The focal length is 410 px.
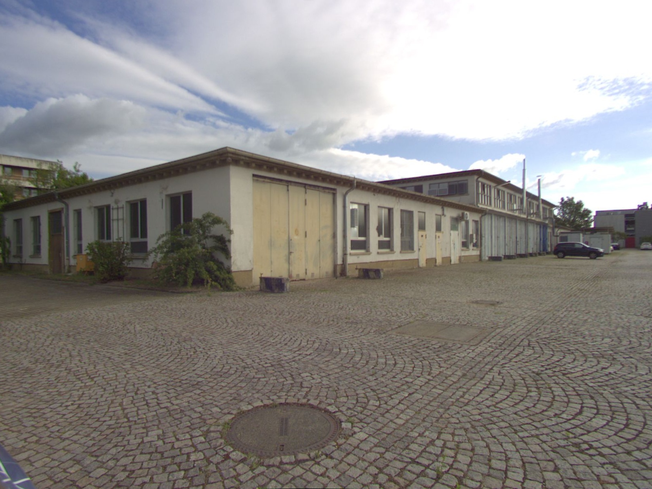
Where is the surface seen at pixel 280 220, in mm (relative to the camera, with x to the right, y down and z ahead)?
(-1654, -845, 14684)

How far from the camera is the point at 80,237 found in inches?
788

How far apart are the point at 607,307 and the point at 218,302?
9052mm

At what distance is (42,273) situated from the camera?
2210cm

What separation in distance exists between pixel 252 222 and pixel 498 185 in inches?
1210

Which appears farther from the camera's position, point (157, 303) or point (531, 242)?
point (531, 242)

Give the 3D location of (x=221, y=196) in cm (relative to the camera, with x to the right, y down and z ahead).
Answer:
(-334, -150, 1285)

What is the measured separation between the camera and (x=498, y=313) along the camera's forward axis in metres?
8.54

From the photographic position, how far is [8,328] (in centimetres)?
717

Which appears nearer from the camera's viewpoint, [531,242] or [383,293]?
[383,293]

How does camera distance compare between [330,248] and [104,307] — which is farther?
[330,248]

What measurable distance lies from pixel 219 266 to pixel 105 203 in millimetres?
8492

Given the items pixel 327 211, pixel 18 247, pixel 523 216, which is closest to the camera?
pixel 327 211

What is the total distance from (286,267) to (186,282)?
3.71m

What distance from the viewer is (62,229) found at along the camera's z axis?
66.6 ft

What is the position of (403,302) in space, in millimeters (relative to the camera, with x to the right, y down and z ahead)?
(1916, 1402, 10215)

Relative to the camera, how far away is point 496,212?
122 ft

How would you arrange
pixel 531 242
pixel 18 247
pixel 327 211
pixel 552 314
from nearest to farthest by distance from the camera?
1. pixel 552 314
2. pixel 327 211
3. pixel 18 247
4. pixel 531 242

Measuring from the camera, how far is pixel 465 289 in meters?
13.4

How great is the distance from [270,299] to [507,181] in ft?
107

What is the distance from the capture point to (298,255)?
1548 centimetres

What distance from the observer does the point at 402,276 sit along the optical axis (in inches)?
709

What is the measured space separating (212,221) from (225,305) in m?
3.27
